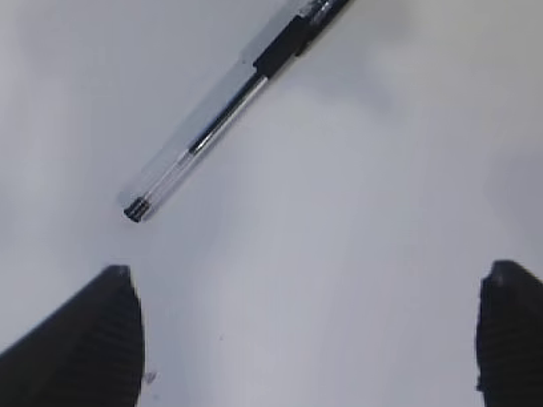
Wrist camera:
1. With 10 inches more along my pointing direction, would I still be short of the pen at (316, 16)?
no
